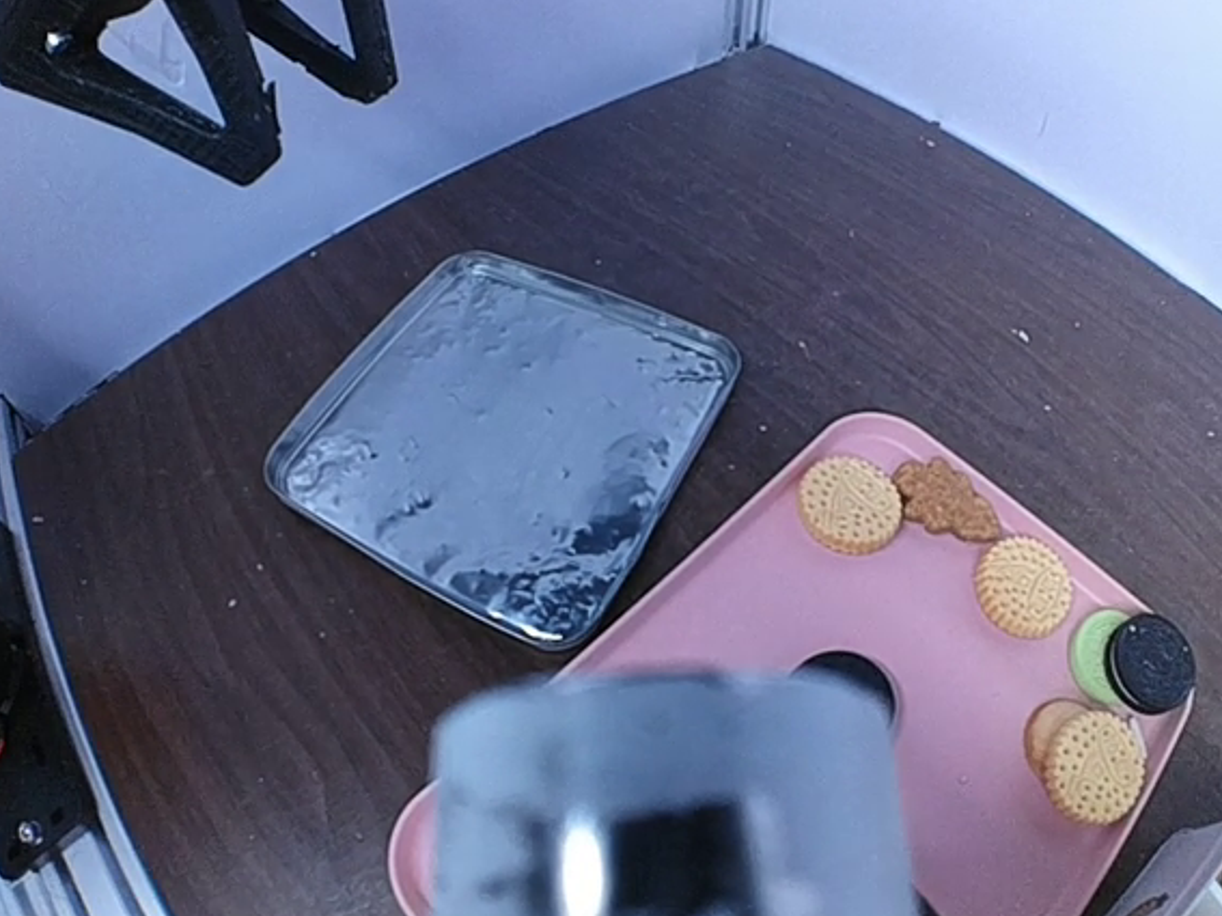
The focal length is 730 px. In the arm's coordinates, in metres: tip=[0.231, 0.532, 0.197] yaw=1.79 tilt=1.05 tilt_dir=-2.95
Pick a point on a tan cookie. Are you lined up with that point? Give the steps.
Tan cookie: at (850, 498)
Going straight down, the gripper lands at: (677, 898)
Error right in the picture: about 0.079 m
Error up in the picture: about 0.165 m
Picture right, in the arm's axes = (cos(yaw), sin(yaw)) = (cos(1.79), sin(1.79)) = (-0.217, 0.976)
Picture up, in the arm's axes = (-sin(yaw), cos(yaw)) = (-0.976, -0.217)
Move = error right * picture right + error up * picture up = 0.079 * (-0.217, 0.976) + 0.165 * (-0.976, -0.217) = (-0.178, 0.041) m
New position = tip + move = (0.231, 0.532) + (-0.178, 0.041) = (0.053, 0.573) m
Distance to move = sqrt((-0.178)^2 + 0.041^2) = 0.183 m
Lined up (within 0.02 m)? 0.183 >= 0.02, so no
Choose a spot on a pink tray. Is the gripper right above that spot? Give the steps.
Pink tray: at (764, 600)
Going straight down, the gripper lands at: (677, 898)
Error right in the picture: about 0.037 m
Error up in the picture: about 0.121 m
Picture right, in the arm's axes = (cos(yaw), sin(yaw)) = (cos(1.79), sin(1.79)) = (-0.217, 0.976)
Picture up, in the arm's axes = (-sin(yaw), cos(yaw)) = (-0.976, -0.217)
Move = error right * picture right + error up * picture up = 0.037 * (-0.217, 0.976) + 0.121 * (-0.976, -0.217) = (-0.126, 0.010) m
New position = tip + move = (0.231, 0.532) + (-0.126, 0.010) = (0.105, 0.542) m
Distance to move = sqrt((-0.126)^2 + 0.010^2) = 0.126 m
Lined up (within 0.02 m)? 0.126 >= 0.02, so no
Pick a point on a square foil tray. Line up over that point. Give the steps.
Square foil tray: at (505, 438)
Going straight down, the gripper lands at: (677, 898)
Error right in the picture: about -0.080 m
Error up in the picture: about 0.203 m
Picture right, in the arm's axes = (cos(yaw), sin(yaw)) = (cos(1.79), sin(1.79)) = (-0.217, 0.976)
Picture up, in the arm's axes = (-sin(yaw), cos(yaw)) = (-0.976, -0.217)
Move = error right * picture right + error up * picture up = -0.080 * (-0.217, 0.976) + 0.203 * (-0.976, -0.217) = (-0.181, -0.122) m
New position = tip + move = (0.231, 0.532) + (-0.181, -0.122) = (0.050, 0.410) m
Distance to move = sqrt((-0.181)^2 + (-0.122)^2) = 0.218 m
Lined up before moving (within 0.02 m)? 0.218 >= 0.02, so no
